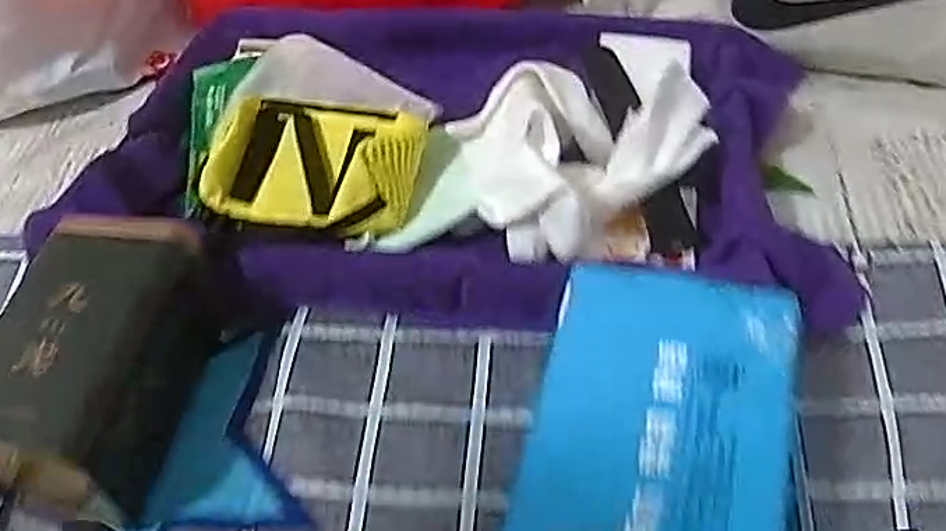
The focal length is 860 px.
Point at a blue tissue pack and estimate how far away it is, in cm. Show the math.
Position in the image: (641, 491)
Endpoints: (515, 473), (788, 525)
Apparent size = √((788 - 515)² + (525 - 473)²) = 278 px
Real size ≈ 8.6 cm
Distance = focal length · real size / apparent size = 860 · 8.6 / 278 = 26.6 cm
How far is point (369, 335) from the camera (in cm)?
37.6
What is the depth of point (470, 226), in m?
0.39
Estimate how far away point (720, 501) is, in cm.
24.6
